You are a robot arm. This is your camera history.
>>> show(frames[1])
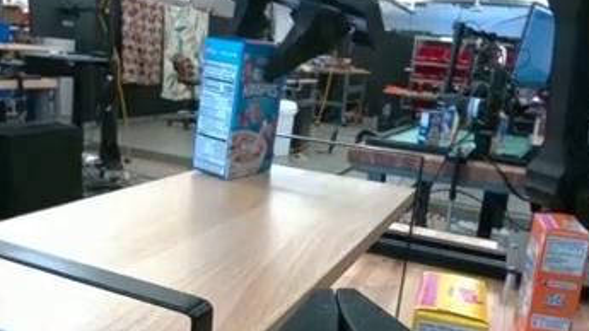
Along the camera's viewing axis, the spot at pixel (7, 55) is 357.9 centimeters out.
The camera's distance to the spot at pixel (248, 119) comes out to 50.4 centimeters.
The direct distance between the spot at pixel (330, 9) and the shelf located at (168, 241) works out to 27.0 centimeters.
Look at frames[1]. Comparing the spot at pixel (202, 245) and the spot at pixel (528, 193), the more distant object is the spot at pixel (528, 193).
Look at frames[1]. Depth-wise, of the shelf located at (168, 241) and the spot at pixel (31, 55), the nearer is the shelf located at (168, 241).
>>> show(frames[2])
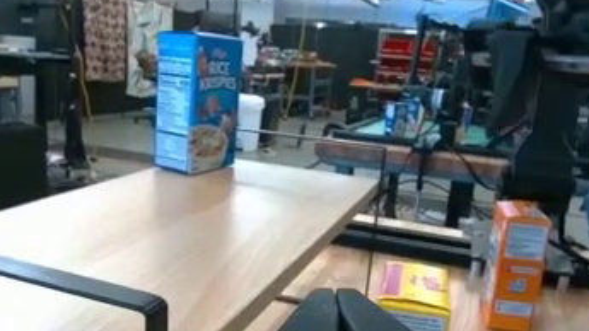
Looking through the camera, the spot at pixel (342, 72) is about 473.1 centimeters away.
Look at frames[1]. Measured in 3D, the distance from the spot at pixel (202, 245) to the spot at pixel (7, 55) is 378.3 centimeters.
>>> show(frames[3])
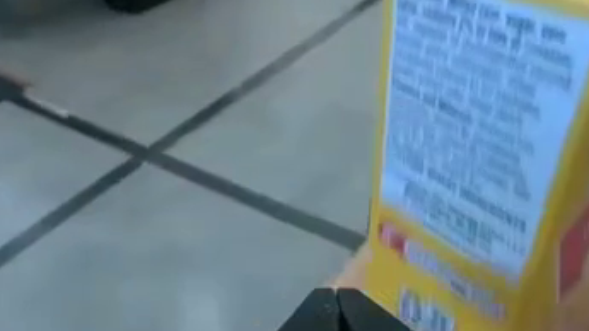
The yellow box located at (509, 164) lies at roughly 9.1 centimeters from the camera.
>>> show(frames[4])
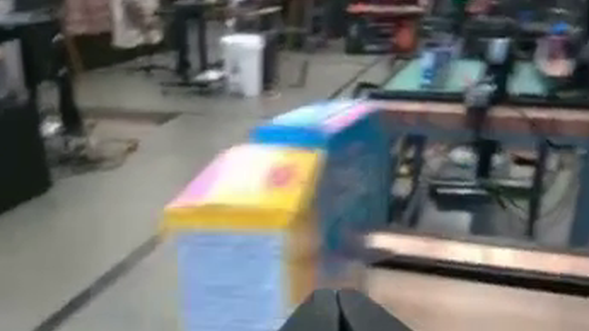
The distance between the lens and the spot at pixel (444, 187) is 266.2 centimeters.
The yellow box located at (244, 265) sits 16.8 centimeters from the camera.
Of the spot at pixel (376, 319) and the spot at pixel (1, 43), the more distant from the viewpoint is the spot at pixel (1, 43).
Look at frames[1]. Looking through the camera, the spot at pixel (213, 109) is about 49.4 centimeters away.
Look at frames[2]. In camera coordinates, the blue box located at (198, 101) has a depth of 48.4 centimeters.
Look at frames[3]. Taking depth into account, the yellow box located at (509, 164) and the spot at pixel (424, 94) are 1.9 centimeters apart.
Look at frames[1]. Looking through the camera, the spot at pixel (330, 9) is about 49.5 centimeters away.
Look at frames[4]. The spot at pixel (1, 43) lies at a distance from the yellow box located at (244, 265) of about 371.3 centimeters.
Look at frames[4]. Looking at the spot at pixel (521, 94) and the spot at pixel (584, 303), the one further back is the spot at pixel (521, 94).
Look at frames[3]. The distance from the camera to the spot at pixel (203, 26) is 293.7 centimeters.
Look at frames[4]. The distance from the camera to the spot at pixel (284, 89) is 564.1 centimeters.
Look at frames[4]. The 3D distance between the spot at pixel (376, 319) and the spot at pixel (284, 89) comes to 560.8 centimeters.
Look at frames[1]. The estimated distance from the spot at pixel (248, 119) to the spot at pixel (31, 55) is 359.6 centimeters.
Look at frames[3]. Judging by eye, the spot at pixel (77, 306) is 145.2 centimeters from the camera.
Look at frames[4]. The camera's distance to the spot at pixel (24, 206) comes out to 315.3 centimeters.
